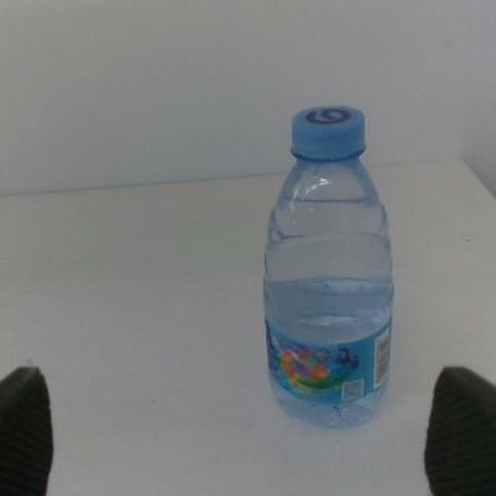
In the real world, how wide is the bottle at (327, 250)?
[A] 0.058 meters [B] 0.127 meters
[A]
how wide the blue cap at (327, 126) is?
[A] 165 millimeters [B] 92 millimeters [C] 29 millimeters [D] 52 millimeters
[C]
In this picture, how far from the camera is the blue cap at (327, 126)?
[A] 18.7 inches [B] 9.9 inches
[B]
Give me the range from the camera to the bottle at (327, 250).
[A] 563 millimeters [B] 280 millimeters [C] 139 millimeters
[B]
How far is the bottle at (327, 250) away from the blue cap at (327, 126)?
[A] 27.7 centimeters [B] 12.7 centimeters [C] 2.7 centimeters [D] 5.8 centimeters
[D]
